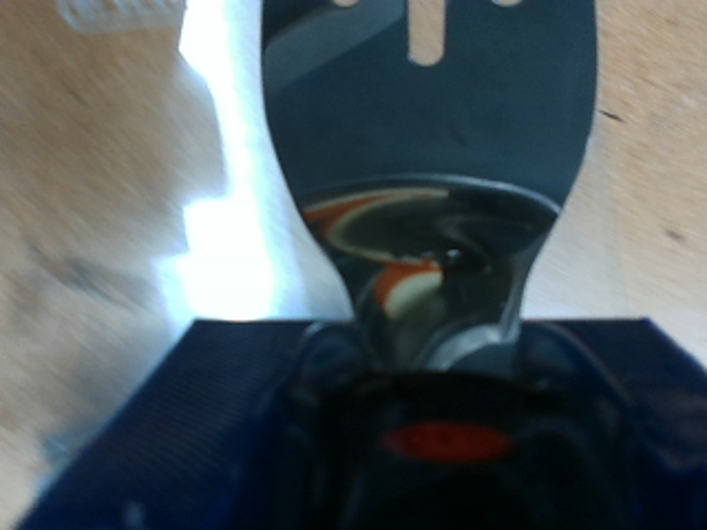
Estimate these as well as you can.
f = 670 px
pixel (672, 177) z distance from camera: 0.34 meters
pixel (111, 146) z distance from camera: 0.23 meters
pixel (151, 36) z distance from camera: 0.23 meters
